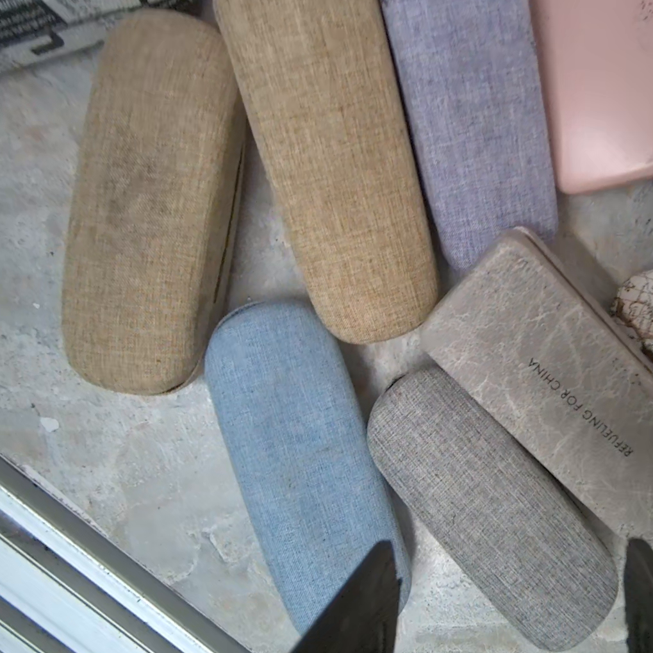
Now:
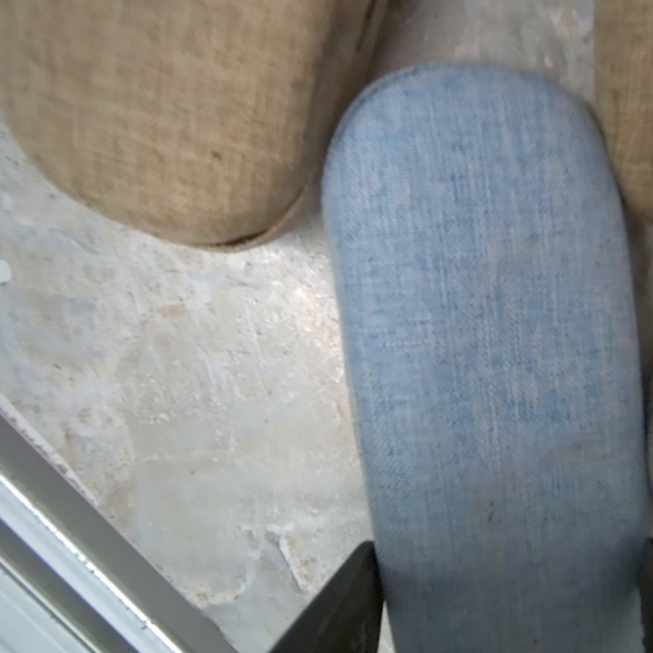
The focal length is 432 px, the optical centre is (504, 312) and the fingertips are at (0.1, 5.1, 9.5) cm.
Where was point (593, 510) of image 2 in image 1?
[342, 476]
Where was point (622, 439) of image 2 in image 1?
[351, 442]
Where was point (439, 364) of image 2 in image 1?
[256, 427]
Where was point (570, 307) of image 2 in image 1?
[312, 392]
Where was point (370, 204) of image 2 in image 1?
[220, 372]
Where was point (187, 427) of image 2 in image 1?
[154, 484]
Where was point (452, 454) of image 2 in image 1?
[268, 462]
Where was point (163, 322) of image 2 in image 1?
[137, 433]
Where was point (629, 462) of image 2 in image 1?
[357, 452]
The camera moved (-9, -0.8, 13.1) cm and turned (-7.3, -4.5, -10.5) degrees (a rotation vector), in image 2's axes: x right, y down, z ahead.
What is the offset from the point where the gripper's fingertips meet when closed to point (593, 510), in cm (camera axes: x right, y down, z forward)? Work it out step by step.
Match in image 1: (342, 476)
Lens distortion: small
Without the rotation = (342, 476) rotated by (7.3, 4.5, 10.5) degrees = (364, 386)
Disparity in x = 364 - 593 = -229 px
Pixels from centre = 364 - 504 = -140 px
Depth = (focal length * move right - pixels from centre * move ahead) / disparity = (432 * (-9) - (-140) * 13.1) / (-229) = (-3888 - (-1834)) / (-229) = -2054 / (-229) = 9.0 cm
Right of the camera ~ 1.8 cm
Down from the camera ~ 3.8 cm
From the fingertips = (right, down, depth) - fingertips = (1.8, 3.8, 9.0) - (0.1, 5.1, 9.5) = (1.7, -1.3, -0.5) cm
If I closed now, would that point be between the fingertips? maybe
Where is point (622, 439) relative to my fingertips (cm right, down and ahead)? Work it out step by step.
Match in image 1: (351, 442)
Lens distortion: small
Without the rotation = (351, 442) rotated by (7.3, 4.5, 10.5) degrees = (376, 356)
Disparity in x = 376 - 622 = -246 px
Pixels from centre = 376 - 504 = -128 px
Depth = (focal length * move right - pixels from centre * move ahead) / disparity = (432 * (-9) - (-128) * 13.1) / (-246) = (-3888 - (-1676.8)) / (-246) = -2211.2 / (-246) = 9.0 cm
Right of the camera = (x - centre x) * depth / focal length = (622 - 504) * 9.0 / 432 = 2.5 cm
Down from the camera = (y - centre y) * depth / focal length = (439 - 312) * 9.0 / 432 = 2.6 cm
From the fingertips = (right, down, depth) - fingertips = (2.5, 2.6, 9.0) - (0.1, 5.1, 9.5) = (2.4, -2.5, -0.5) cm
If I closed now, would that point be between the fingertips? no
